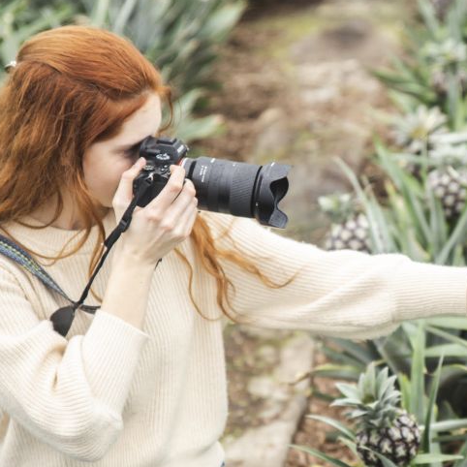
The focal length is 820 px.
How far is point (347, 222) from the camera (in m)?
2.717
